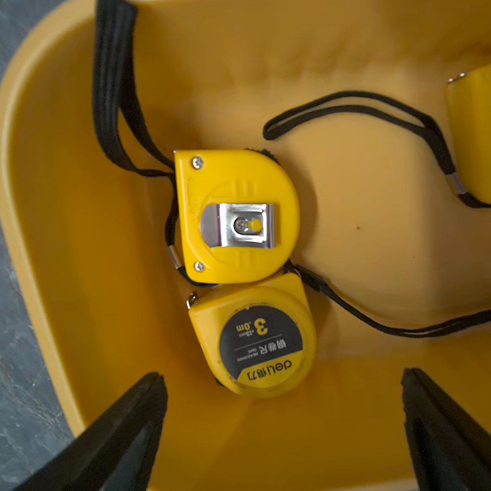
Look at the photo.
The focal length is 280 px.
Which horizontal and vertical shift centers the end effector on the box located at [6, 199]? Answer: 0.080 meters left / 0.061 meters up
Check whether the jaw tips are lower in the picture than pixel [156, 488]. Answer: no
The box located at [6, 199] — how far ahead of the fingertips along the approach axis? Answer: 0.012 meters
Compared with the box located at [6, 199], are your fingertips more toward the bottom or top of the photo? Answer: bottom
